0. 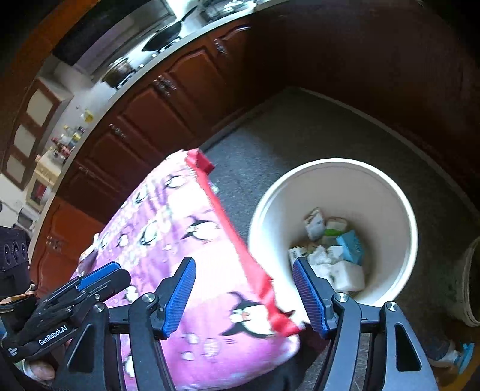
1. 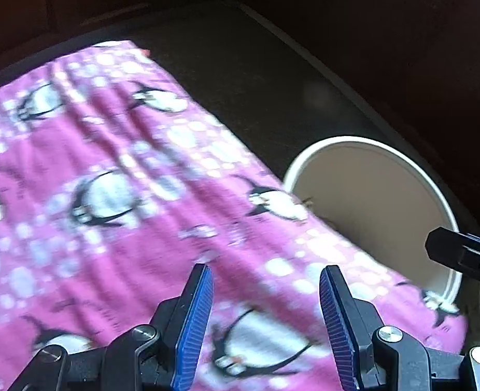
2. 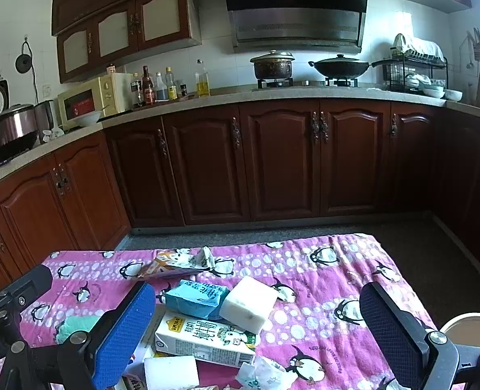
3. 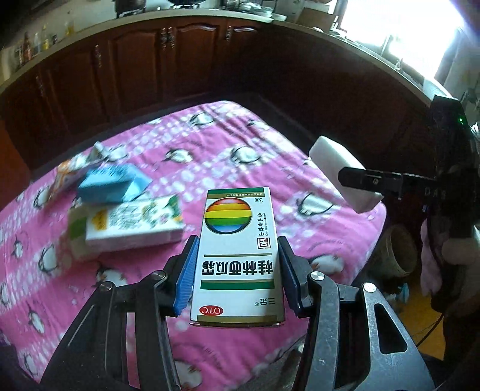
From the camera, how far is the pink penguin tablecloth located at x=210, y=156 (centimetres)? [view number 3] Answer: From the lens, the pink penguin tablecloth located at x=210, y=156 is about 31 centimeters away.
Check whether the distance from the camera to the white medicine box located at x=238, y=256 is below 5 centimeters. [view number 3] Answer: No
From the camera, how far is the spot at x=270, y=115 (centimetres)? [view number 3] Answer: Judging by eye, the spot at x=270, y=115 is 139 centimeters from the camera.
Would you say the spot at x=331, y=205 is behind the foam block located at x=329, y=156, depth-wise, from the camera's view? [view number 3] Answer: Yes
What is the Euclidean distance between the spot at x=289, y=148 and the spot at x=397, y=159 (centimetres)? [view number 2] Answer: Straight-line distance, the spot at x=289, y=148 to the spot at x=397, y=159: 64 centimeters.
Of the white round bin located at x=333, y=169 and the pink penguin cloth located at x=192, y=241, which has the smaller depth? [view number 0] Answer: Checking the white round bin located at x=333, y=169 against the pink penguin cloth located at x=192, y=241, the one with less depth is the pink penguin cloth.
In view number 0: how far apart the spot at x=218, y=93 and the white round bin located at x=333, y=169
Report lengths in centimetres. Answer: The Euclidean distance from the spot at x=218, y=93 to the white round bin located at x=333, y=169 measures 110 centimeters.
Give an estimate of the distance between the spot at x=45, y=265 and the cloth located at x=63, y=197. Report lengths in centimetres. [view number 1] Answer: The estimated distance from the cloth located at x=63, y=197 to the spot at x=45, y=265 is 5 centimeters.
